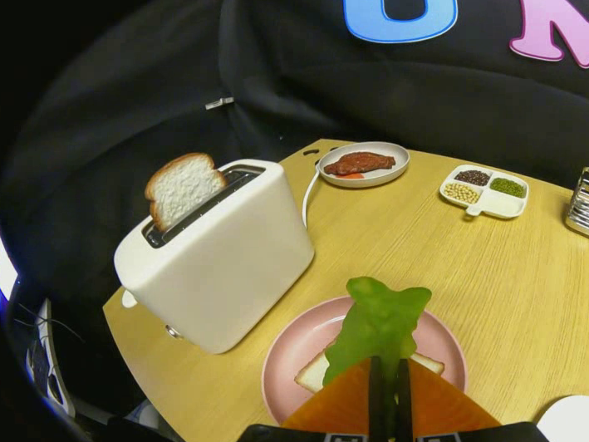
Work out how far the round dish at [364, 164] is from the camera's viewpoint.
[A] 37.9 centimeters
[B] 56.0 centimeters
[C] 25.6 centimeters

[B] 56.0 centimeters

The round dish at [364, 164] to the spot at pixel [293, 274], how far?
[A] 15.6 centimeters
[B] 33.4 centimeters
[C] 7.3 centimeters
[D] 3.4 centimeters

[B] 33.4 centimeters

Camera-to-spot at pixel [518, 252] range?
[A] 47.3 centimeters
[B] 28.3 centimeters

[B] 28.3 centimeters

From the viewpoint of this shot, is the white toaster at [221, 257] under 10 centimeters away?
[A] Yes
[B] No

[B] No

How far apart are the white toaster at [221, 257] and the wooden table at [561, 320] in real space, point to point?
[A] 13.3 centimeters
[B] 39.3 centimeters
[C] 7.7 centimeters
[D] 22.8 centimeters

[B] 39.3 centimeters

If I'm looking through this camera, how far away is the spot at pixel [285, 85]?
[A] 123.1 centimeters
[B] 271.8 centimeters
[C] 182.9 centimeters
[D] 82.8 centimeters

[D] 82.8 centimeters

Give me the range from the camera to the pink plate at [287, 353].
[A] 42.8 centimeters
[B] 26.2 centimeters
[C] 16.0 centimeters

[B] 26.2 centimeters

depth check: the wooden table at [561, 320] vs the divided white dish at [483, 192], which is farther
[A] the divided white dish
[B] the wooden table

[A] the divided white dish

